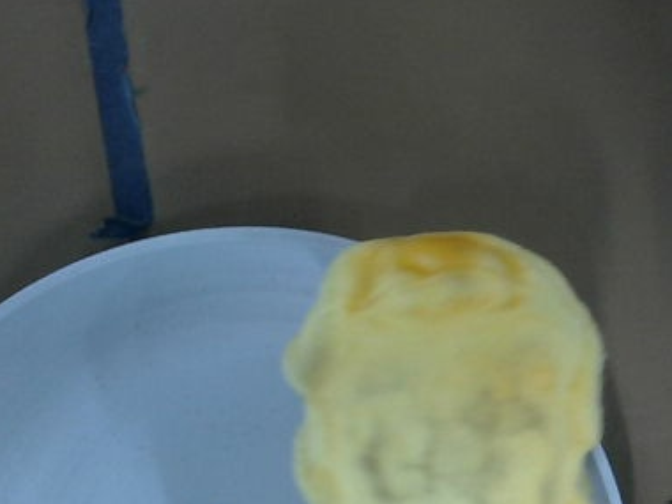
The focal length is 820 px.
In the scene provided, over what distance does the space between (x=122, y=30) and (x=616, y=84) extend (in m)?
0.14

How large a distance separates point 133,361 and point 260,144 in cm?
6.8

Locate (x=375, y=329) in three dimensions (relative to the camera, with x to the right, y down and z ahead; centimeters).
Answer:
(0.8, 1.6, 16.9)

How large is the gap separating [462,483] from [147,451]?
99mm

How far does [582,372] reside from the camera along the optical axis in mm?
172

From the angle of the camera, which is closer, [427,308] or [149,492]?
[427,308]

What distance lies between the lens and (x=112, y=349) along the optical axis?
22.4 cm

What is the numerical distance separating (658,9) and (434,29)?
0.209 feet

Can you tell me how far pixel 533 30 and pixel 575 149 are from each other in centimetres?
3.5

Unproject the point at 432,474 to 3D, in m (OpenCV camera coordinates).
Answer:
(0.020, 0.046, 0.172)

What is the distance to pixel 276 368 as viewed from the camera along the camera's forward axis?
23.2cm

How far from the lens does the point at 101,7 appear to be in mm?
222

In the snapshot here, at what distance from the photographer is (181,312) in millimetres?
224

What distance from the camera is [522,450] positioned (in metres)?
0.17

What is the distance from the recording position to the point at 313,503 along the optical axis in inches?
7.31

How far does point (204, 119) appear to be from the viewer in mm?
226

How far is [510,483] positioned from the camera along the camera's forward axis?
0.17 metres

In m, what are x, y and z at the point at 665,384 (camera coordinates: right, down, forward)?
(0.096, 0.039, 0.236)

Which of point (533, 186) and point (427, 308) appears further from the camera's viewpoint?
point (533, 186)

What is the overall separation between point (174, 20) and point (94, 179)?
1.90 inches

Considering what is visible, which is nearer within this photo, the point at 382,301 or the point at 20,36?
the point at 382,301
